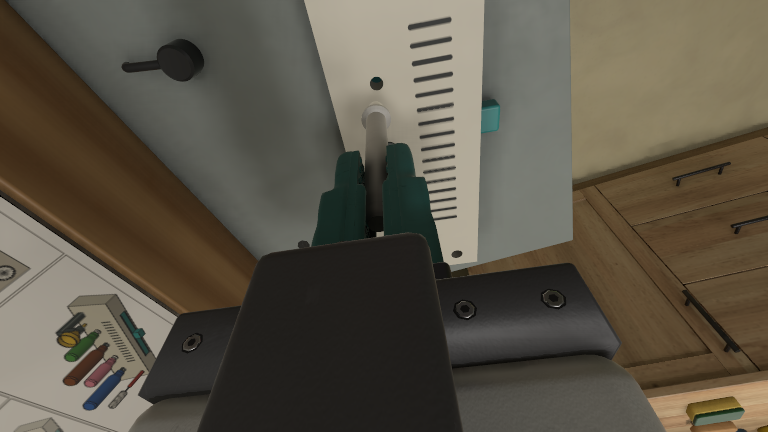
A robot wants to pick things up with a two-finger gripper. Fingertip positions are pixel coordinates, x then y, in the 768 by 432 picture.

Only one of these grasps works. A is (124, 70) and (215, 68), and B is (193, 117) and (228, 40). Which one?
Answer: A

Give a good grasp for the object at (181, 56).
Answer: [[160, 6], [187, 99]]

